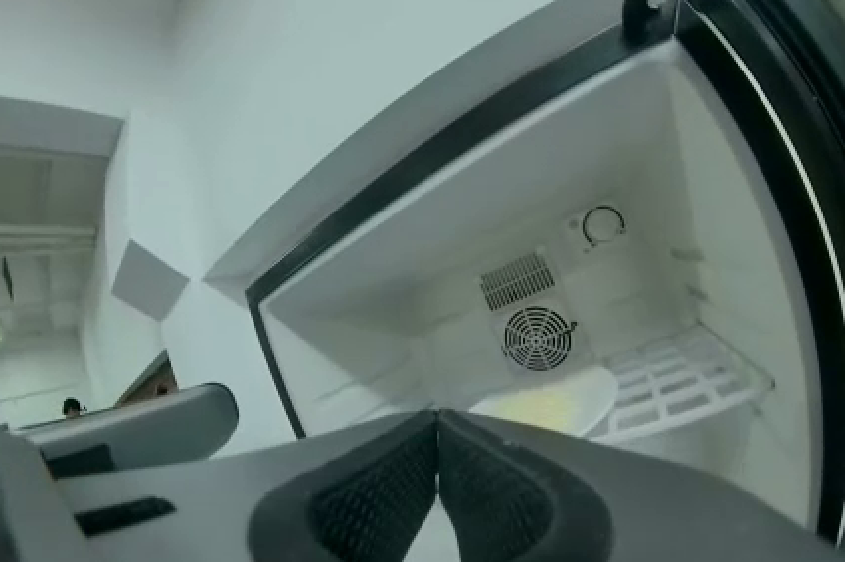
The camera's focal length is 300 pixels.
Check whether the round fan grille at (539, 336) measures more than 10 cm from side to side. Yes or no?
no
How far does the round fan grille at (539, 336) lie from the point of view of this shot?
0.339 m
